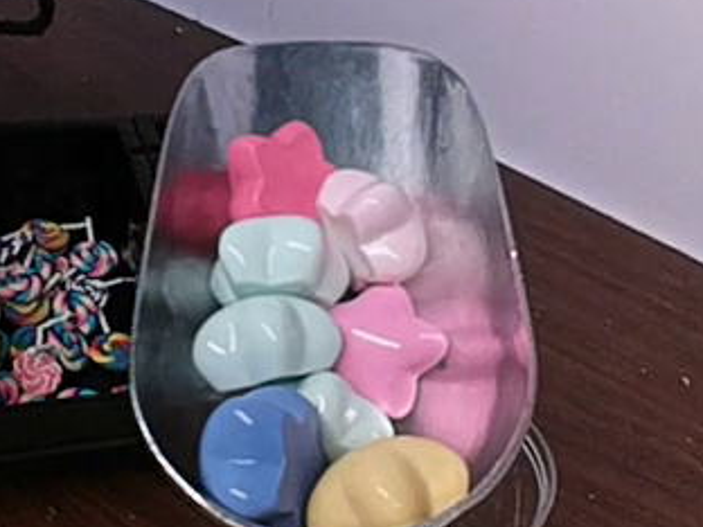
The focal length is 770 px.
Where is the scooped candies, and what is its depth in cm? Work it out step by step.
Location: (327, 329)
Endpoints: (197, 331), (442, 331)
Span in pixels = 442 − 197 = 245 px
Real span ≈ 3.8 cm
Depth = focal length × real span ÷ span in pixels = 770 × 3.8 ÷ 245 = 11.9 cm
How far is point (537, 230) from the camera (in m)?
0.58
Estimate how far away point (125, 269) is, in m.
0.41
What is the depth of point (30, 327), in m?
0.35
